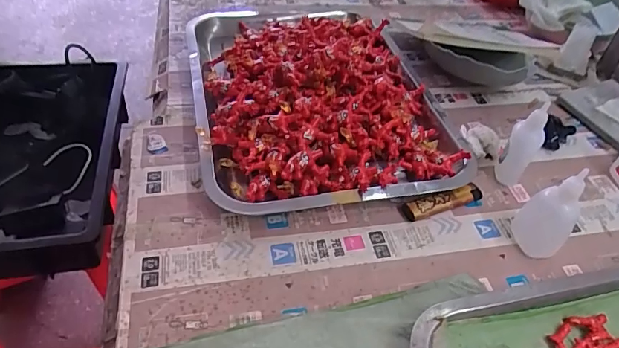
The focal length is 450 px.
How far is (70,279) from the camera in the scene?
3.797 ft

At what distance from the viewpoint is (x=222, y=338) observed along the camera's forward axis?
0.32m

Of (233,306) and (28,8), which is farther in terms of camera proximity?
(28,8)

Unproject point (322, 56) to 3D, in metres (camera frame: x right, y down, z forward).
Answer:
(0.014, -0.119, 0.455)

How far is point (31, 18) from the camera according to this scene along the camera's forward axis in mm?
2055

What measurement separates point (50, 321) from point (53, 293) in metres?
0.08

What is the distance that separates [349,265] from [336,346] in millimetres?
71

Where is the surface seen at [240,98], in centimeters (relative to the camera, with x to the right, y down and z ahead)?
(-6.8, -7.4, 43.6)

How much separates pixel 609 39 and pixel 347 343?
1.840ft

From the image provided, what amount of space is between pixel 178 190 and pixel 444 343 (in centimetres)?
25.7

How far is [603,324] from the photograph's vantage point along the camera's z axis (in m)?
0.34

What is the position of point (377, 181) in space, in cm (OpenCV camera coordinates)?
(6.2, 0.7, 40.5)

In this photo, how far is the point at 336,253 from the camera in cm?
37.9

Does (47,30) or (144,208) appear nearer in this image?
(144,208)

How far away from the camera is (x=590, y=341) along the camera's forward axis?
0.33 metres

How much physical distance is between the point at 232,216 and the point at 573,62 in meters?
0.48

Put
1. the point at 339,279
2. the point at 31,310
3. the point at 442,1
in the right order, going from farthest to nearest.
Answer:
the point at 31,310 → the point at 442,1 → the point at 339,279

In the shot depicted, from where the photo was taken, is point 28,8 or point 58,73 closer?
point 58,73

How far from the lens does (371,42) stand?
56.7 cm

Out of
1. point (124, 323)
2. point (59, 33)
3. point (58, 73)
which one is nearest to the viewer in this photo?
point (124, 323)

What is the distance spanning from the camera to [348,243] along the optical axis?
0.39m

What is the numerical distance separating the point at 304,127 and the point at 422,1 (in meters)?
0.46

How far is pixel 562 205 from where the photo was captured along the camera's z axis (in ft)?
1.18
